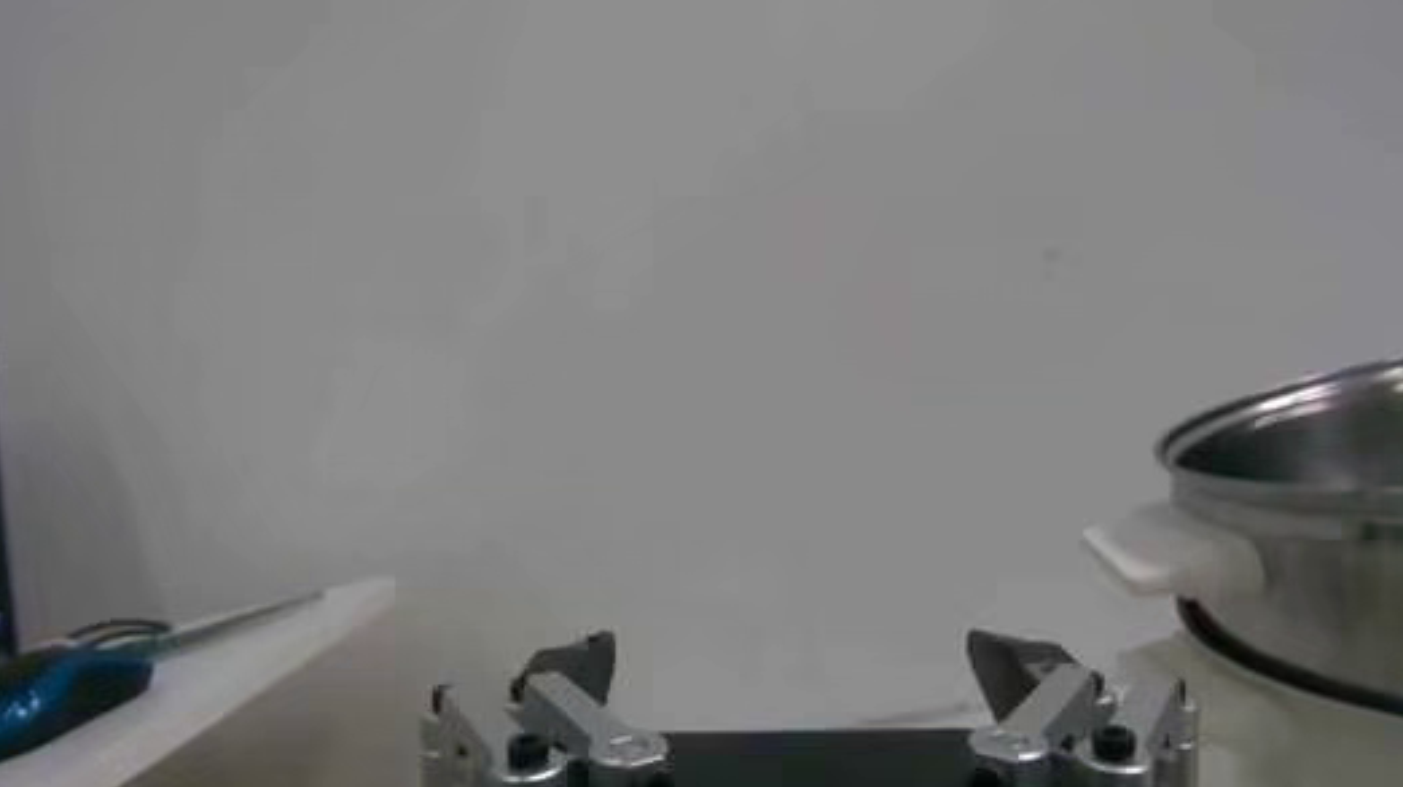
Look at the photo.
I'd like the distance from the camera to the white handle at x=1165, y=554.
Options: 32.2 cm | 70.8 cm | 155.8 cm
32.2 cm
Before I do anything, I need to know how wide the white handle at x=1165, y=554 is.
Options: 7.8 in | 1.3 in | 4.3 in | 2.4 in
2.4 in
